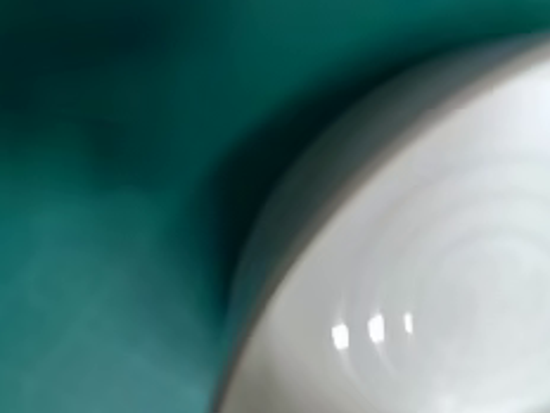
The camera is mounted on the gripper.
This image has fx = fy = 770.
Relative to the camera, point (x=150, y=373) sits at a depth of 0.14 m.
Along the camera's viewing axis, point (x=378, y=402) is 0.14 m out.
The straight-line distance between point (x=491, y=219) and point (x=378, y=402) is 0.04 m.
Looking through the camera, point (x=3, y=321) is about 0.13 m away.
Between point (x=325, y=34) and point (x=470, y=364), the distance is 0.07 m.
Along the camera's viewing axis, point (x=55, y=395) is 0.14 m out.
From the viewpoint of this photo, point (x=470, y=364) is 0.15 m away.
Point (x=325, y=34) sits 0.13 m from the camera.
